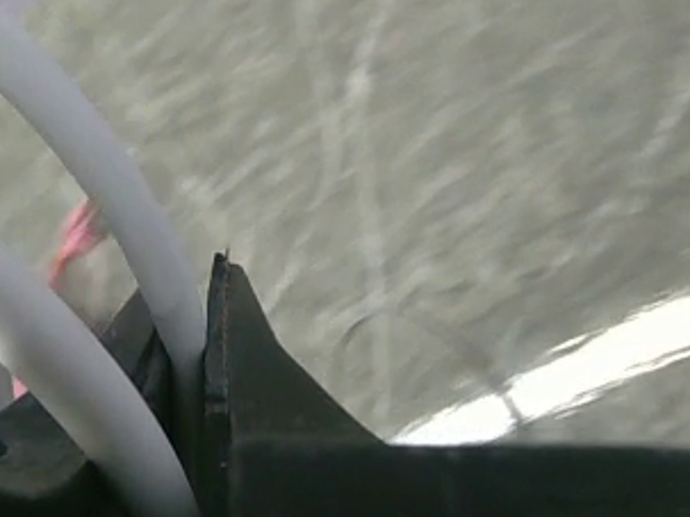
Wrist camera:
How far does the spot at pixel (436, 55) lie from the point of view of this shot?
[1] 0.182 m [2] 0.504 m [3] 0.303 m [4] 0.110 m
2
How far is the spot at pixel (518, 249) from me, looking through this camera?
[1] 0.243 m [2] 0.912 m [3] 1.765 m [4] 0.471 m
4
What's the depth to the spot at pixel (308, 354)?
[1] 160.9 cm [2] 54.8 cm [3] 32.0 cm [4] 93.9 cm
2
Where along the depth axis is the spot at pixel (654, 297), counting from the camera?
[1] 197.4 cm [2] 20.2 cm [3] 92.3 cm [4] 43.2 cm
4
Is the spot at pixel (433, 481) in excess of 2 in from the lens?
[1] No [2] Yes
1
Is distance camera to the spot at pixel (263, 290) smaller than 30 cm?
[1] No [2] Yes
1
